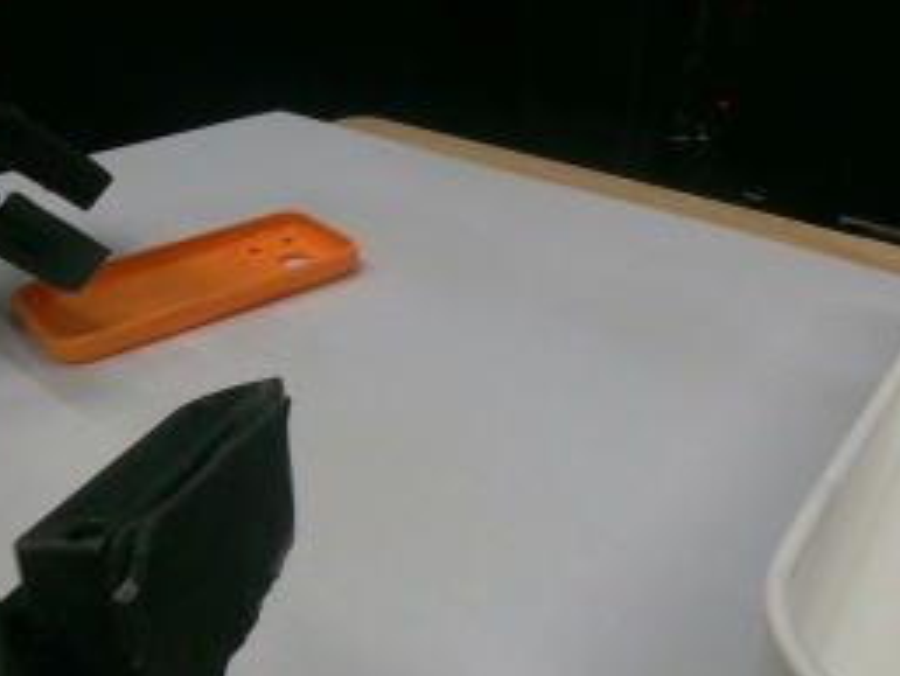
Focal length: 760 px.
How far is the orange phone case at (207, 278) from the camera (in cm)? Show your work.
Actual span ≈ 15.6 cm
Endpoints: (29, 330), (348, 238)
Span in pixels = sqrt((348 - 29)^2 + (330 - 238)^2) = 332 px
Distance from the camera = focal length * actual span / span in pixels = 760 * 15.6 / 332 = 35.7 cm
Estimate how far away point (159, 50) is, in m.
1.169
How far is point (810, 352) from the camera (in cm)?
34.5
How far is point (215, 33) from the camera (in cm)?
124.8
